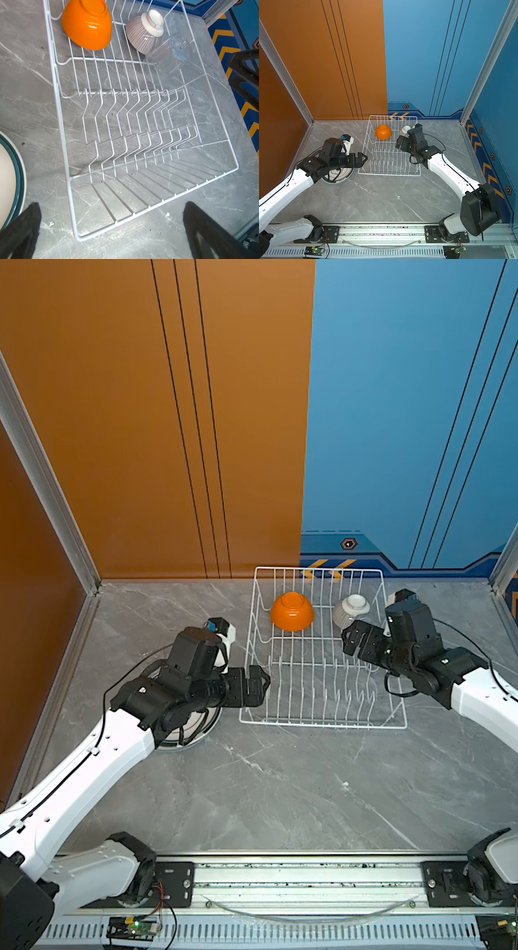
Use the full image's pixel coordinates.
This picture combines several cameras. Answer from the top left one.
Which side of the fingers is the orange bowl at (x=88, y=22) on, and how far over in mm?
left: 46
Based on the wrist camera, what up or down move of the end effector aligns it with the orange bowl at (x=88, y=22) in mm?
up: 130
What's the approach-axis offset to the orange bowl at (x=88, y=22) from the fingertips in mm?
290
